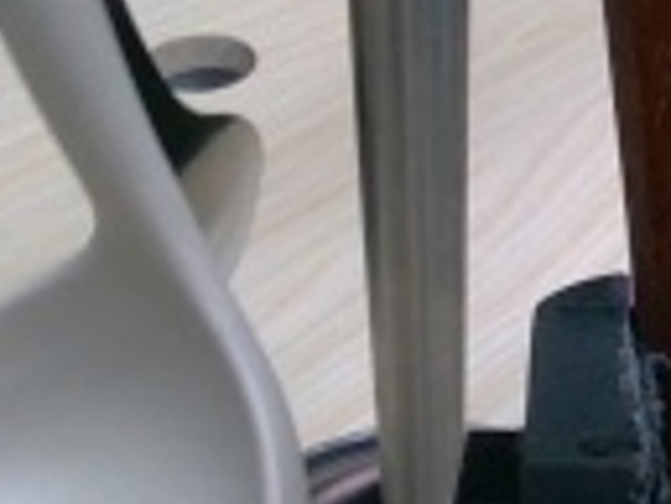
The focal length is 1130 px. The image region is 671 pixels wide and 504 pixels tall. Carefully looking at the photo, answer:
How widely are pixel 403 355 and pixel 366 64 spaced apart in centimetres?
6.4

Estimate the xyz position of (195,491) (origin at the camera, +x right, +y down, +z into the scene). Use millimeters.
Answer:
(-20, 36, 179)

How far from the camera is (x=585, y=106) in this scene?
19.51 inches

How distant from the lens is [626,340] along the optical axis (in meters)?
0.083

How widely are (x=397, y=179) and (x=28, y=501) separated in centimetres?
8.0

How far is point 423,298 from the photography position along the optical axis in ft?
0.697

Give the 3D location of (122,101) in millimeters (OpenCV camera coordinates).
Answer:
(-25, -18, 147)

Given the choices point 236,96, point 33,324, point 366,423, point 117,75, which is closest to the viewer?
point 117,75

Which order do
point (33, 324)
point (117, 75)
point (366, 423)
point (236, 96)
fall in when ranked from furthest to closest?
point (236, 96) > point (366, 423) > point (33, 324) > point (117, 75)

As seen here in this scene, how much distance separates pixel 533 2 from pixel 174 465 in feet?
1.418

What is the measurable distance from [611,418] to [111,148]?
0.303 feet

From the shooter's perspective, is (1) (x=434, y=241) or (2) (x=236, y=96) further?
(2) (x=236, y=96)

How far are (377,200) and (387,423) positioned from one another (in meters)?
0.059

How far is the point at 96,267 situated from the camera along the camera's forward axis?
18.0cm

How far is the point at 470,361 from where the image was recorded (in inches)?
15.02

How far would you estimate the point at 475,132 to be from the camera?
483 millimetres

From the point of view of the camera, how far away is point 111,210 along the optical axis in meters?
0.160

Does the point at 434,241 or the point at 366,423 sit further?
the point at 366,423

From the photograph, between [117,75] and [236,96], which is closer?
[117,75]

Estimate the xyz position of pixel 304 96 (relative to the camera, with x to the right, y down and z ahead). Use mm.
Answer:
(-11, -68, 511)

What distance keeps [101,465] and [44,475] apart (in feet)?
0.037

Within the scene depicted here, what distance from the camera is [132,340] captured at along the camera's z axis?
7.24 inches

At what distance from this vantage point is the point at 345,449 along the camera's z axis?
35.0cm
